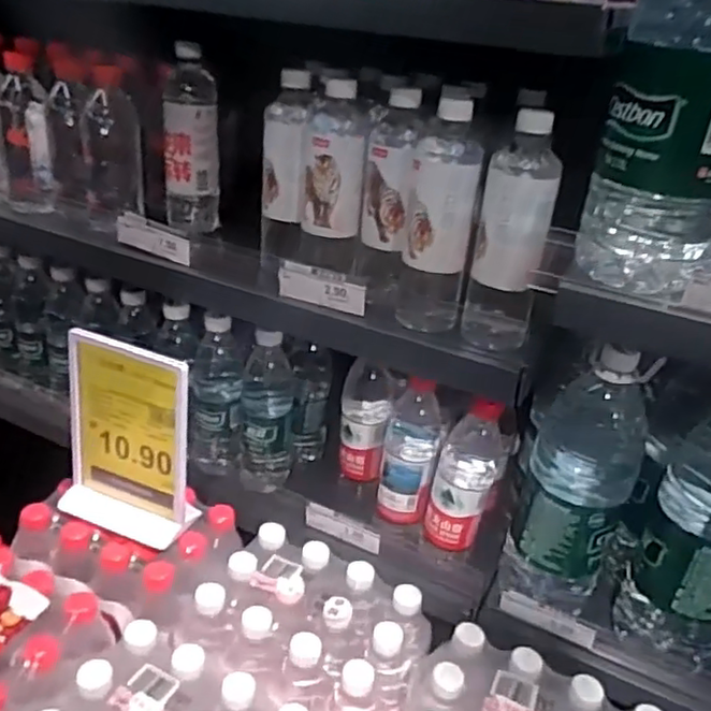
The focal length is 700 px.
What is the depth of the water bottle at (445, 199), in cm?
69.0
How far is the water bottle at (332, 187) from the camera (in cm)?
73.3
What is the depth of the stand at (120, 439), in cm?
82.0
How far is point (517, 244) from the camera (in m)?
0.628
